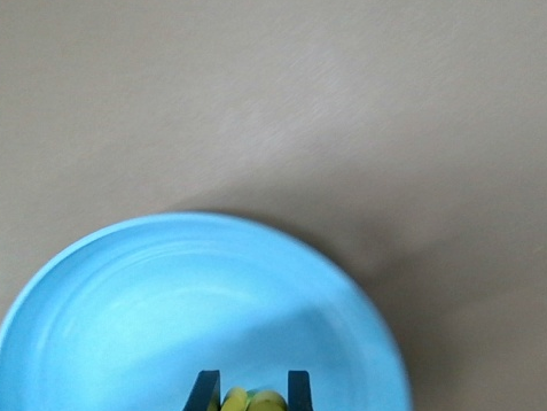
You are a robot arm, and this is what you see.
Question: Need the camera-distance difference: the spot at pixel (258, 123) minus the spot at pixel (201, 385). Round it. Write numbers in words.
Answer: six centimetres

Question: Estimate depth: the blue plate at (140, 326). Round it. Write numbers in words. Not visible? Then just say null.
Answer: twenty-two centimetres

